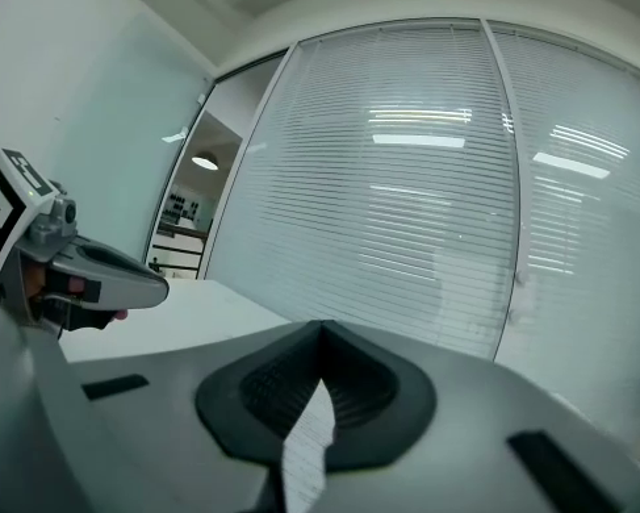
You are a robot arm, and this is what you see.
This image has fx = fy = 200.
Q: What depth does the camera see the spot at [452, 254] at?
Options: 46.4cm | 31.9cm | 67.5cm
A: 46.4cm
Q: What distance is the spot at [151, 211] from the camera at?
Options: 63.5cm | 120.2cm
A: 120.2cm
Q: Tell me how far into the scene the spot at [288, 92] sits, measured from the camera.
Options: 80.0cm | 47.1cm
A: 80.0cm
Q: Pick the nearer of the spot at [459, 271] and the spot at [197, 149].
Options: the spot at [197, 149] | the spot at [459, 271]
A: the spot at [459, 271]
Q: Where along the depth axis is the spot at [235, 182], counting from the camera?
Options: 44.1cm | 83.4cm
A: 83.4cm
